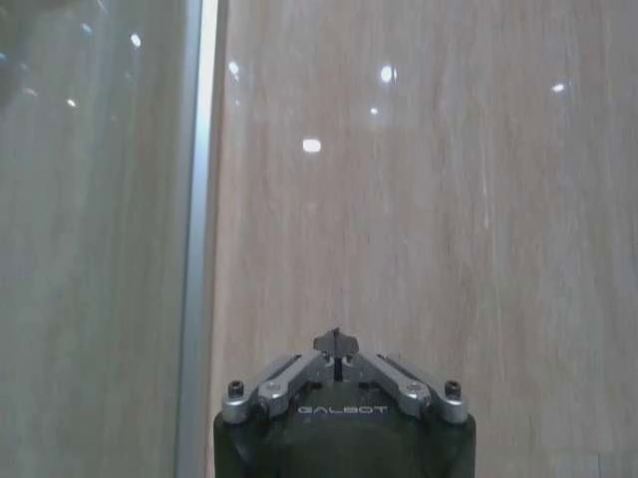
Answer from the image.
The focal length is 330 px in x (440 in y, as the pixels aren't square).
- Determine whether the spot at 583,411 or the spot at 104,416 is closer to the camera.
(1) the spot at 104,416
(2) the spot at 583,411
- 1
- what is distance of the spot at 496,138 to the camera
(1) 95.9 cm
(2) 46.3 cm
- 2
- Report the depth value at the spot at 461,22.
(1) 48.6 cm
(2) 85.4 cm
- 1
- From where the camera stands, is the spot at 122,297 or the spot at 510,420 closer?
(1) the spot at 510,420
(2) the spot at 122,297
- 2
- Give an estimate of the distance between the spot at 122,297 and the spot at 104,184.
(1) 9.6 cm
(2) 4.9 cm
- 1
